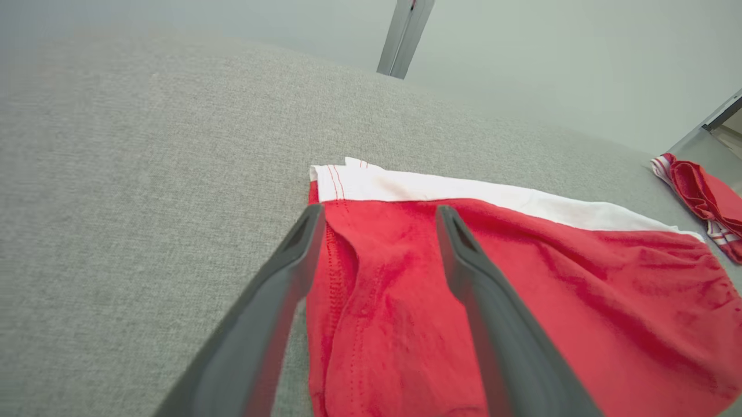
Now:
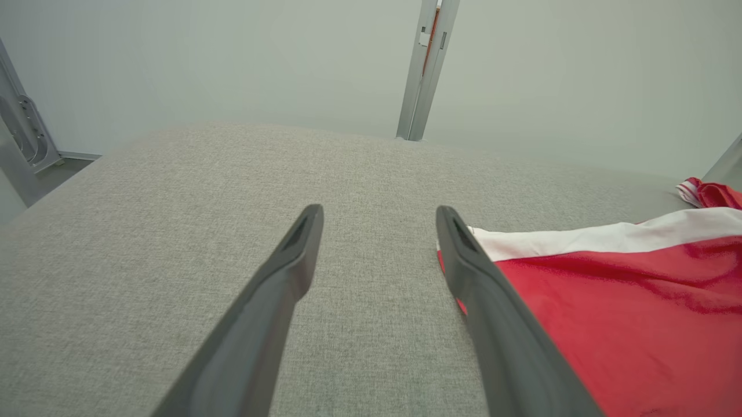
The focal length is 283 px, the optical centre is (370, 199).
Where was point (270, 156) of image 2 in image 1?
[226, 73]
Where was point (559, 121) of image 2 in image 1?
[547, 79]
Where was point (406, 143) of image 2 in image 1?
[390, 79]
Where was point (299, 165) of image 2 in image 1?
[263, 88]
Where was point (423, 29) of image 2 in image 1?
out of view
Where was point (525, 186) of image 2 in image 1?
[513, 143]
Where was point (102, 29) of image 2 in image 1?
out of view
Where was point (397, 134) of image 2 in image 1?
[378, 71]
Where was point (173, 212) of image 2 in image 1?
[92, 132]
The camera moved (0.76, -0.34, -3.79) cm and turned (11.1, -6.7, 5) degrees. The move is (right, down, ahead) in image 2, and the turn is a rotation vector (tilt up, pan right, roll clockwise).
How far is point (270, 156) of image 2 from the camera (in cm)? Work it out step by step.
Same point in image 1: (226, 73)
Lens distortion: small
With the camera's turn undone = (226, 73) rotated by (-11.1, 6.7, -5) degrees = (265, 149)
Disparity in y = 149 − 156 = -7 px, too small to triangulate
Depth ≈ 33.7 cm
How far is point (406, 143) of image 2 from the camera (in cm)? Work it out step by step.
Same point in image 1: (390, 79)
Lens distortion: small
With the camera's turn undone = (390, 79) rotated by (-11.1, 6.7, -5) degrees = (414, 136)
Disparity in x = 414 − 406 = 8 px, too small to triangulate
Depth ≈ 43.4 cm
